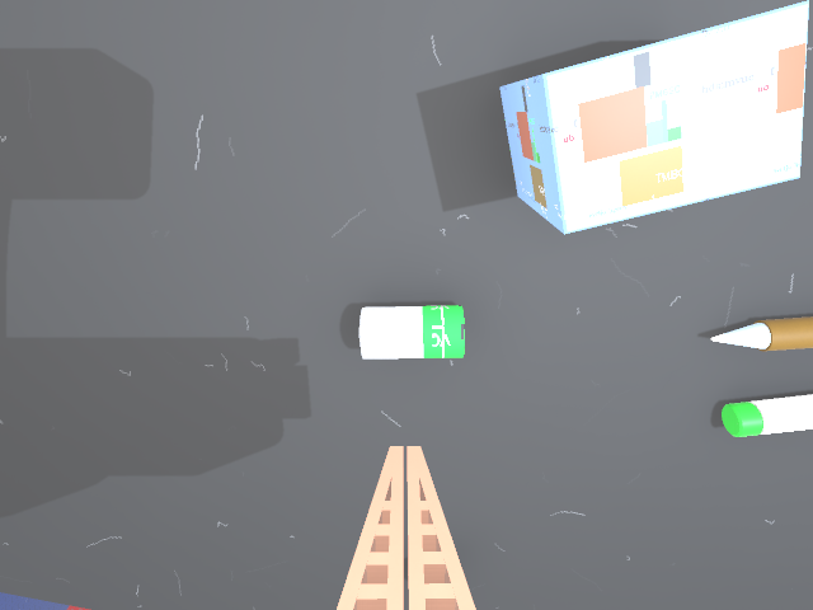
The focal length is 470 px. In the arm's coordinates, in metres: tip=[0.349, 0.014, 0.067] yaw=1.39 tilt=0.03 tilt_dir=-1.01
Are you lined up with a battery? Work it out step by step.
Battery: pixel (412, 332)
Going straight down, the gripper lands at: (408, 332)
Error right in the image ≈ 0.002 m
Error up in the image ≈ -0.001 m
Image right, in the arm's axes = (cos(yaw), sin(yaw)) = (cos(1.39), sin(1.39)) = (0.180, 0.984)
Image up, in the arm's axes = (-sin(yaw), cos(yaw)) = (-0.984, 0.180)
Move = error right × image right + error up × image up = 0.002 × (0.180, 0.984) + (-0.001) × (-0.984, 0.180) = (0.001, 0.002) m
Goal = tip + move = (0.349, 0.014) + (0.001, 0.002) = (0.350, 0.016) m
Length of the move = √(0.001² + 0.002²) = 0.002 m
Lined up (within 0.02 m)? 0.002 < 0.02, so yes
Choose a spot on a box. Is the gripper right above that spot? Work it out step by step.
Box: pixel (662, 122)
Going straight down, the gripper lands at: (408, 332)
Error right in the image ≈ 0.076 m
Error up in the image ≈ 0.093 m
Image right, in the arm's axes = (cos(yaw), sin(yaw)) = (cos(1.39), sin(1.39)) = (0.180, 0.984)
Image up, in the arm's axes = (-sin(yaw), cos(yaw)) = (-0.984, 0.180)
Move = error right × image right + error up × image up = 0.076 × (0.180, 0.984) + 0.093 × (-0.984, 0.180) = (-0.078, 0.092) m
Goal = tip + move = (0.349, 0.014) + (-0.078, 0.092) = (0.271, 0.106) m
Length of the move = √((-0.078)² + 0.092²) = 0.121 m
Lined up (within 0.02 m)? 0.121 ≥ 0.02, so no
